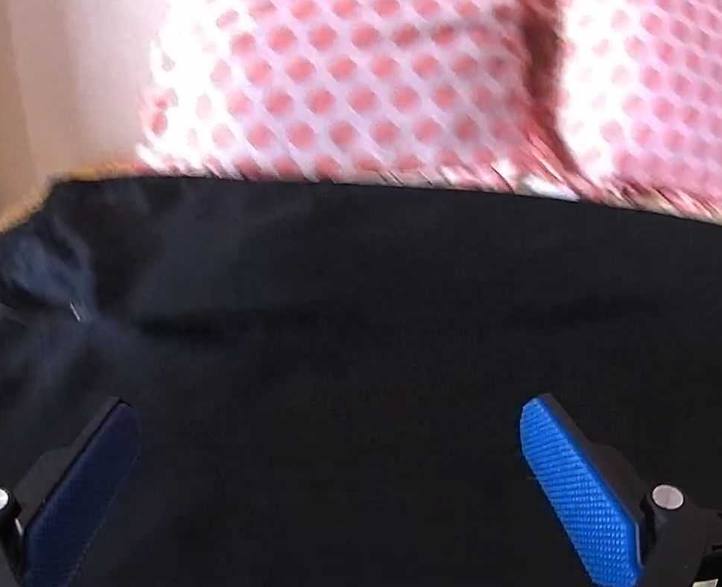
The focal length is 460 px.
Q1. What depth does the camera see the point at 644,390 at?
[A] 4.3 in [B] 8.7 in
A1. [B] 8.7 in

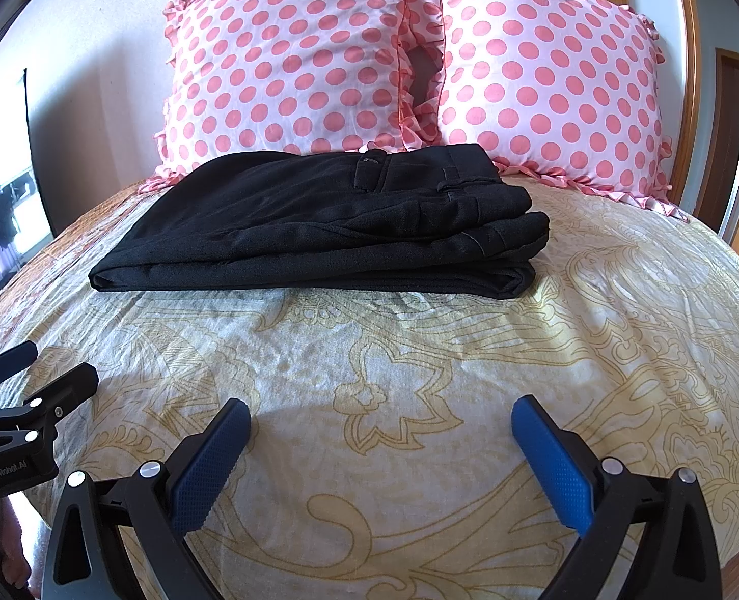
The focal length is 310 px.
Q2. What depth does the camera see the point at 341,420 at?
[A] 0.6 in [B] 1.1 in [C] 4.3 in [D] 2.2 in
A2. [C] 4.3 in

